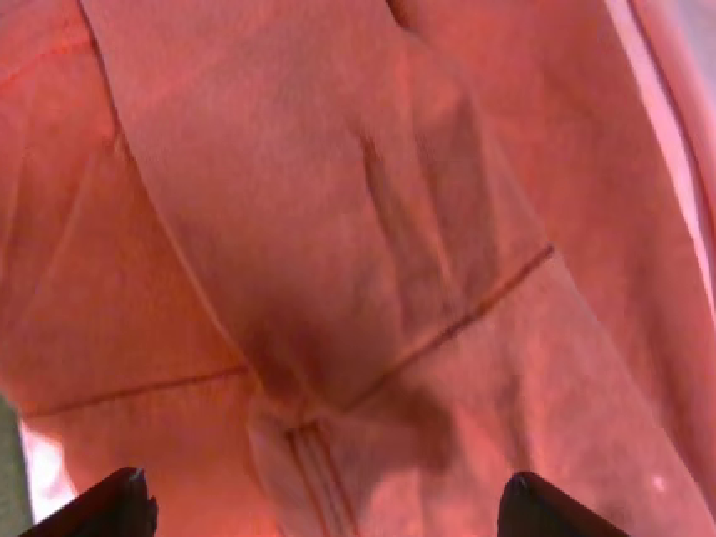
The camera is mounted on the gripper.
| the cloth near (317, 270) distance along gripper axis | 3.6 centimeters |
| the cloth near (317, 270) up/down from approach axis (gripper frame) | up by 2.9 centimeters |
